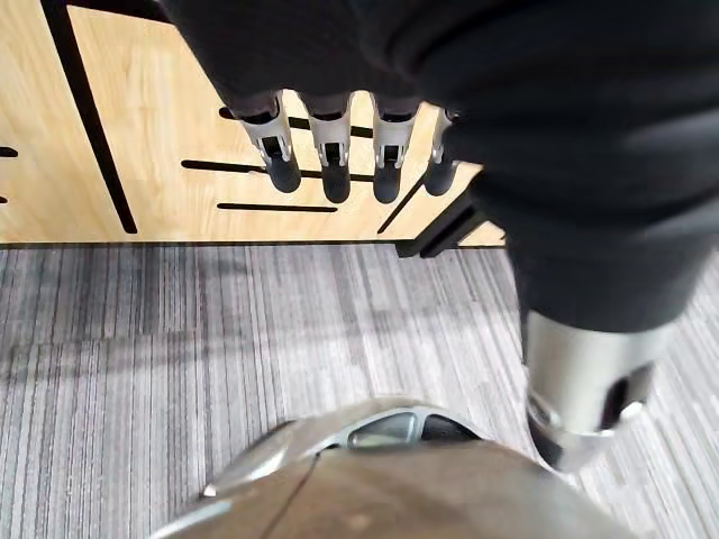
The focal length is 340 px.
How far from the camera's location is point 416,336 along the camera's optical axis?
0.85 m

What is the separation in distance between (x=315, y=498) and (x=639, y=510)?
113.5 centimetres

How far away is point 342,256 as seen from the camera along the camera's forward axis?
2.838 feet

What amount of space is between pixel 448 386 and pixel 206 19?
842 millimetres

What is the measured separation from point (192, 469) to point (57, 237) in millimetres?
461

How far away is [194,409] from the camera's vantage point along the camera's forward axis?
2.025ft

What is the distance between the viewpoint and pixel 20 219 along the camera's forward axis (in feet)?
1.73

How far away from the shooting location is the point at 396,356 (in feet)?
2.65

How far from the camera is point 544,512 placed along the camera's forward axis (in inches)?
6.85

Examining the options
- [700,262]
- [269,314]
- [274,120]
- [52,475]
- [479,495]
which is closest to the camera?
[700,262]

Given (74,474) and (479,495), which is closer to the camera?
(479,495)

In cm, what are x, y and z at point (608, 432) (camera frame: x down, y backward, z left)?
(4.3, -9.5, -6.7)

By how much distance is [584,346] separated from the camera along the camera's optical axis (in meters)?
0.08

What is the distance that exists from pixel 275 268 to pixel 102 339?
34.4cm

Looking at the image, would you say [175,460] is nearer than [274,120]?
No

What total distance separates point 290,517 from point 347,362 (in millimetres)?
605

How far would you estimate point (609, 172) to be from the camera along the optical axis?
0.168 ft

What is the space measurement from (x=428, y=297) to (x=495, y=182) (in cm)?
84.6

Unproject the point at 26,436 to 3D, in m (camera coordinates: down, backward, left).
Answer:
(0.244, -0.523, 0.535)

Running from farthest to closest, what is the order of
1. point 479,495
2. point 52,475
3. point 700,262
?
point 52,475 → point 479,495 → point 700,262

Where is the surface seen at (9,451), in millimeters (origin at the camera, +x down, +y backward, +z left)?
(263, -508, 548)

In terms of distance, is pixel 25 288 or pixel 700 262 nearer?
pixel 700 262

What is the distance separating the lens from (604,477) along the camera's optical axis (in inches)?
34.81
